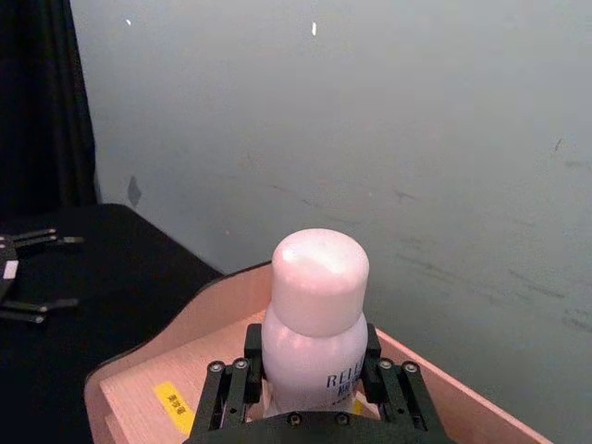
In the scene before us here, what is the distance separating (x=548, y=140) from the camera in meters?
0.255

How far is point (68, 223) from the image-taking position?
721 mm

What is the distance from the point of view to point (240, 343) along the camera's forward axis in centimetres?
33.7

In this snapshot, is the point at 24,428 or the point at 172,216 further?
the point at 172,216

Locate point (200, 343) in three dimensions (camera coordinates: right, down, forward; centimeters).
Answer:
(-8.5, 11.1, 33.2)

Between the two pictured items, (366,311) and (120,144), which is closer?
(366,311)

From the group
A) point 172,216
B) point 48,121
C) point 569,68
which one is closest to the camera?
point 569,68

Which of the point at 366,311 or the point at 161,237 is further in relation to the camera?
the point at 161,237

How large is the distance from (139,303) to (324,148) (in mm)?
338

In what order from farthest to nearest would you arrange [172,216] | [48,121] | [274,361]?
[48,121]
[172,216]
[274,361]

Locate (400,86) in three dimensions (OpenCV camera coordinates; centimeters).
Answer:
(9.5, -12.0, 32.0)

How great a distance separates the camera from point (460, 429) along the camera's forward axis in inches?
9.68

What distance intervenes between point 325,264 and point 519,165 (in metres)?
0.228

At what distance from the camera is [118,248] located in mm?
649

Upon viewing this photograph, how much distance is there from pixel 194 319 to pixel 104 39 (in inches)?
25.76

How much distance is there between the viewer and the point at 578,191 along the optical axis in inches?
9.85

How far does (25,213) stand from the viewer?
0.856 m

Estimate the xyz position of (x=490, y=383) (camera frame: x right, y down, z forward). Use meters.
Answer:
(0.178, 0.146, 0.326)

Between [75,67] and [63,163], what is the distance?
22.1 cm

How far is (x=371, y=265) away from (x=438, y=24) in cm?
22.9

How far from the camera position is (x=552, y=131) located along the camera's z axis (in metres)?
0.252

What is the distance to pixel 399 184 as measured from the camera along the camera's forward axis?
0.344 m

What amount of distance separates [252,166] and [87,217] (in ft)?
1.531
